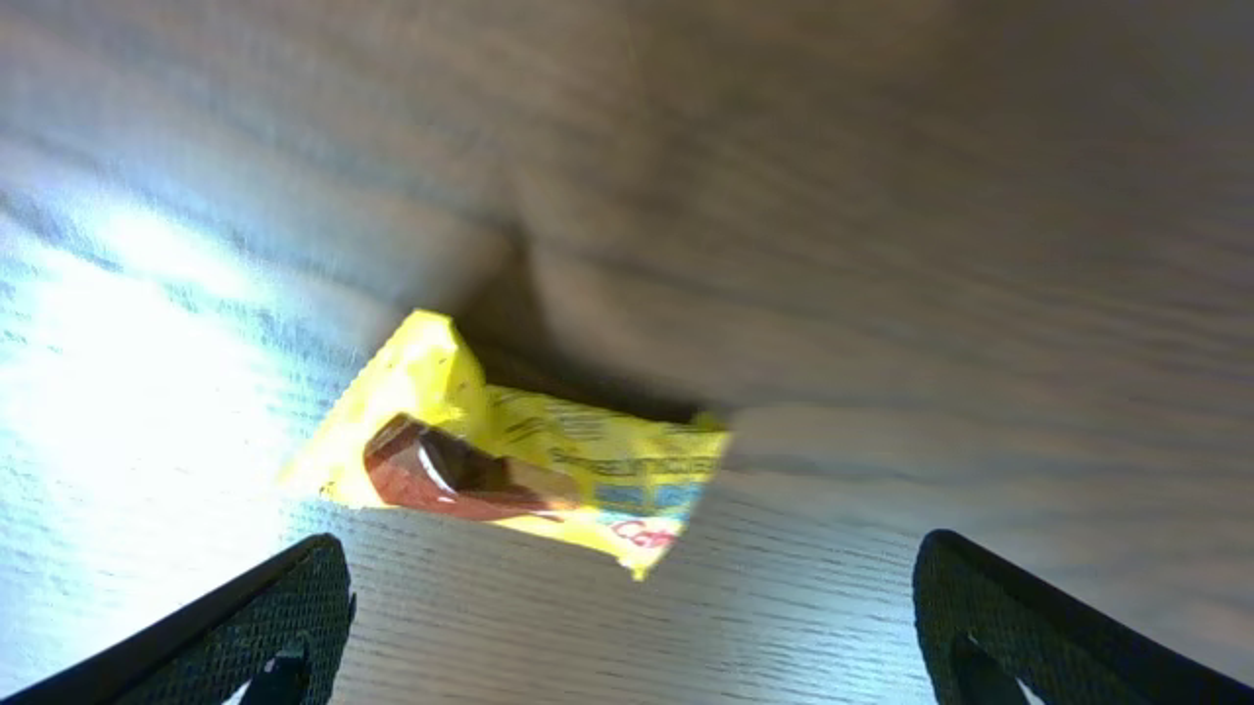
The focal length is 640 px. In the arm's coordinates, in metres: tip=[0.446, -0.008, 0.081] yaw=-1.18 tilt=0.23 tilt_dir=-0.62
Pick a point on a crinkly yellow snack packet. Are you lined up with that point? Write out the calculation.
Crinkly yellow snack packet: pixel (584, 476)
Going straight down, the gripper lands at: (560, 381)
Offset right in the picture: about 0.003 m
Offset up in the picture: about -0.016 m
Picture right, in the arm's axes = (cos(yaw), sin(yaw)) = (cos(-1.18), sin(-1.18)) = (0.381, -0.925)
Picture up, in the arm's axes = (-sin(yaw), cos(yaw)) = (0.925, 0.381)
Move = offset right * picture right + offset up * picture up = 0.003 * (0.381, -0.925) + (-0.016) * (0.925, 0.381) = (-0.014, -0.009) m
Target = tip + move = (0.446, -0.008) + (-0.014, -0.009) = (0.432, -0.017) m
Distance to move = sqrt((-0.014)^2 + (-0.009)^2) = 0.017 m
Lined up (within 0.02 m)? 0.017 < 0.02, so yes
